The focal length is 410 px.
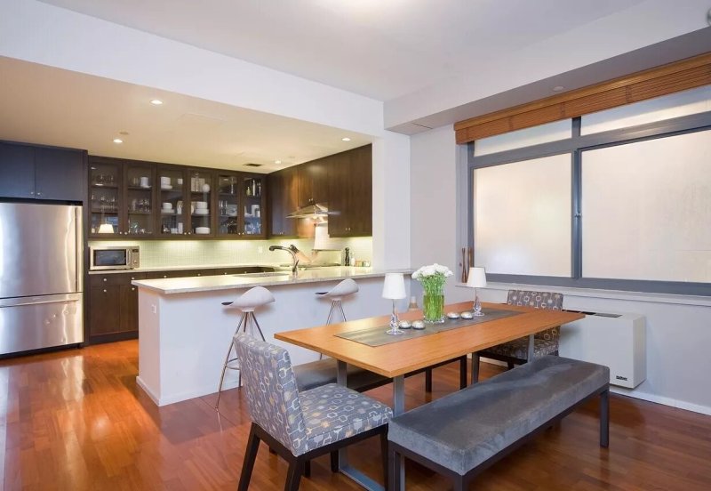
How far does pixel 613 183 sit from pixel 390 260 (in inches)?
93.2

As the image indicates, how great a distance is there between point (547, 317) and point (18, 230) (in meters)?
5.46

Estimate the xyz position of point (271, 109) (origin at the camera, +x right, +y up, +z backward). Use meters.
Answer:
(-0.78, 1.25, -3.83)

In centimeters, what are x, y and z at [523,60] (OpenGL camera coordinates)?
(141, 155, -347)

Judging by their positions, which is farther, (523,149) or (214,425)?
(523,149)

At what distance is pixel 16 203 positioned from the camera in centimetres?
468

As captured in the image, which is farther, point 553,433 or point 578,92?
point 578,92

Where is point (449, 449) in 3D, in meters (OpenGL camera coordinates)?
(0.37, -0.80, -1.63)

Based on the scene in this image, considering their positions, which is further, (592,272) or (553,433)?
(592,272)

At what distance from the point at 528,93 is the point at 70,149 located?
5.26 metres

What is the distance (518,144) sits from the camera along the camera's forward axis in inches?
166

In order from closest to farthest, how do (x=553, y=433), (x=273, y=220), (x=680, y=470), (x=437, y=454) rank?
(x=437, y=454) < (x=680, y=470) < (x=553, y=433) < (x=273, y=220)

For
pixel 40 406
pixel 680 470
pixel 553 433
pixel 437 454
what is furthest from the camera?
pixel 40 406

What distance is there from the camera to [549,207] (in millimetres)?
4004

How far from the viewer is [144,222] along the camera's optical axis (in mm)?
6039

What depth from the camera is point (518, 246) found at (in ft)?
13.9

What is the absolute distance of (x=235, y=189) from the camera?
6844 mm

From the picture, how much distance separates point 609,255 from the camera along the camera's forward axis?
3.60 meters

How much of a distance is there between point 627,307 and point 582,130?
5.19ft

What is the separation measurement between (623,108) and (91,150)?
588 centimetres

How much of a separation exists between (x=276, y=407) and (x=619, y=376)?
287 centimetres

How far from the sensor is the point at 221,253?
7023 mm

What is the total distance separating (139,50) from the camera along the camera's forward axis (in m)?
3.11
